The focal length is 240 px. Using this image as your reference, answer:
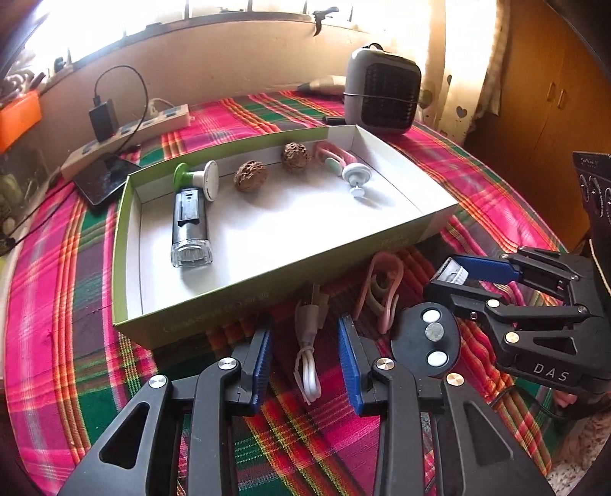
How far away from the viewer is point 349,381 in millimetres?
80

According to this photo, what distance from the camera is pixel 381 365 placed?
0.251ft

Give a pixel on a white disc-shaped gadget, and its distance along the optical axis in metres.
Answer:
(356,176), 0.196 metres

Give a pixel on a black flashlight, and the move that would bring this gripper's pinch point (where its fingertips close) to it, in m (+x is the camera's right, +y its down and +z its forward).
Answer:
(189, 225), offset (-0.074, -0.056, 0.007)

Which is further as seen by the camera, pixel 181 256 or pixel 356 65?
pixel 356 65

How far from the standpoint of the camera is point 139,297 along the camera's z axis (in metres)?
0.122

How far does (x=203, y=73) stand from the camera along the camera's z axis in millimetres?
357

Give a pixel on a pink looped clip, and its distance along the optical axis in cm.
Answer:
(332, 154), 21.1 cm

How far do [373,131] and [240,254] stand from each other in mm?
272

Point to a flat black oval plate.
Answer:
(426, 336)

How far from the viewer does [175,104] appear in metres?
0.375

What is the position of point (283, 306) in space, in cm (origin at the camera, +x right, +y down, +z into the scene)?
(-1.3, 2.7, 13.5)

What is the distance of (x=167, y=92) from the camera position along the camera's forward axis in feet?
1.127

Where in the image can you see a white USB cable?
(309, 366)

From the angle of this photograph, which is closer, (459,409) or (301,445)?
(459,409)

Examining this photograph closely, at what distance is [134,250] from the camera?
139 mm

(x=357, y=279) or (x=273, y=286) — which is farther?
(x=357, y=279)

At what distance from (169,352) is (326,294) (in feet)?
0.320

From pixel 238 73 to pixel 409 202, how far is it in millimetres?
486

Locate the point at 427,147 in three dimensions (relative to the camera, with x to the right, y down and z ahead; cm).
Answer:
(19.8, -18.2, 31.2)

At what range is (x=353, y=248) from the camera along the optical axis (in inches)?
5.00

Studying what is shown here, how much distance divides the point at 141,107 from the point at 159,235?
428mm
